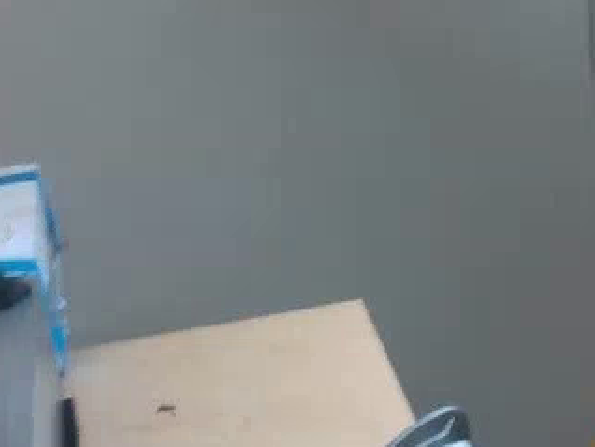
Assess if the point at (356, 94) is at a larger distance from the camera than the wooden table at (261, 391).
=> yes
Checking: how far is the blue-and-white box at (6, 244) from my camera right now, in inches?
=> 34.3
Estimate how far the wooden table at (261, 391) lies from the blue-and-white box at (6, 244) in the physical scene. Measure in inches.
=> 9.0
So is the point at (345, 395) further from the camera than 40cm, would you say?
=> yes
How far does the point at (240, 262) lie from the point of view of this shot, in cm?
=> 154.1
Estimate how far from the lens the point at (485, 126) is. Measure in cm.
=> 151.7
